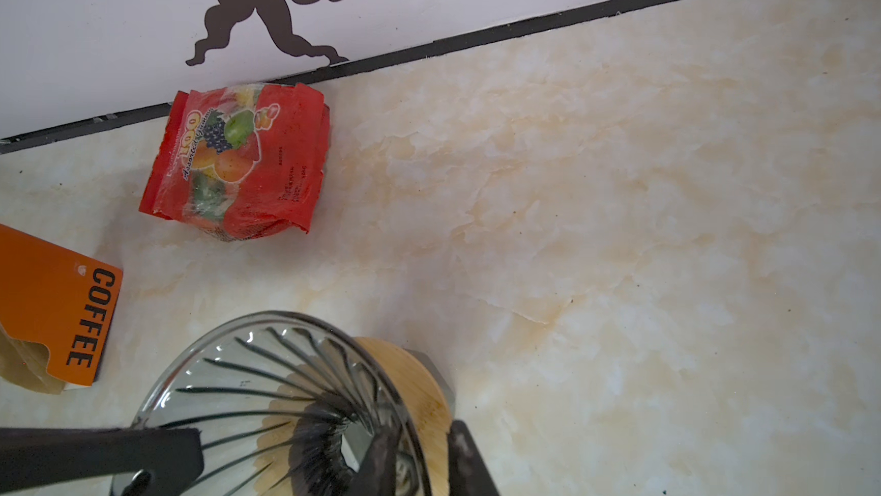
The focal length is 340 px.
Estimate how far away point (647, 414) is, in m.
0.227
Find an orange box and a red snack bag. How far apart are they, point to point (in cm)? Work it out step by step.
Orange box: at (51, 290), depth ~ 30.1 cm
Red snack bag: at (237, 175), depth ~ 31.8 cm
Gap across the image ~ 18.4 cm
Depth gap = 31.8 - 30.1 = 1.7 cm
Total distance = sqrt(gap across the image**2 + depth gap**2) = sqrt(18.4**2 + 1.7**2) = 18.5 cm
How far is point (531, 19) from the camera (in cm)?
37.1
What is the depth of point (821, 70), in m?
0.272
